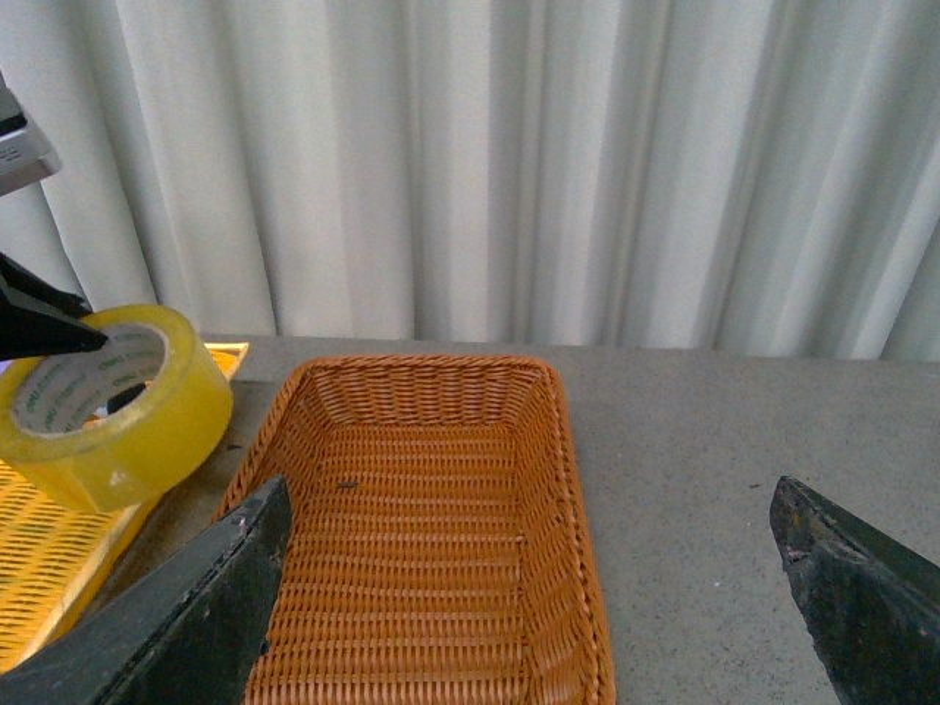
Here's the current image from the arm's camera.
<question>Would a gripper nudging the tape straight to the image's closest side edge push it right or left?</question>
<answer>left</answer>
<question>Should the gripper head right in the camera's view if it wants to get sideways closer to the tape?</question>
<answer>no</answer>
